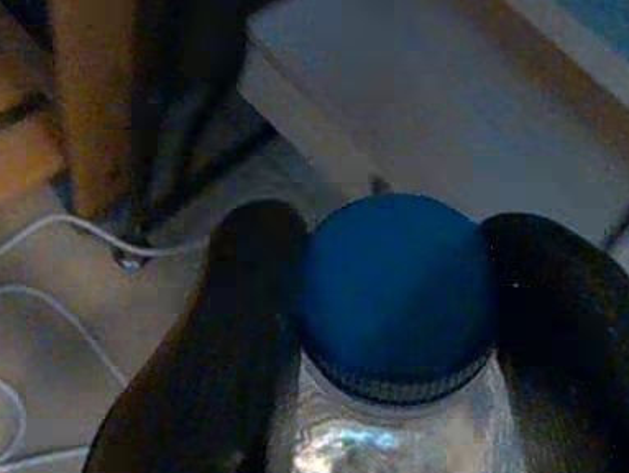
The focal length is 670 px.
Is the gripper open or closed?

Partly closed, around a bottle.

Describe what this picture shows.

A dark two-fingered gripper is around the top of a clear bottle, with pale cords on the floor and a light-coloured boxy object in the background.

Need depth of the point at (506,350) from the camera. Use m.

Its depth is about 0.089 meters.

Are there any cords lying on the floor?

Yes, there are pale cords on the floor at the left.

Camera-to-point at (501,102) range, in m?

About 0.482 meters from the camera.

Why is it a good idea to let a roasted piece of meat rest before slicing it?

Resting helps the meat keep more of its juices when it is cut.

What depth would a depth sensor at the camera report for the blue cap at (394,289), in m?

0.087 meters, roughly.

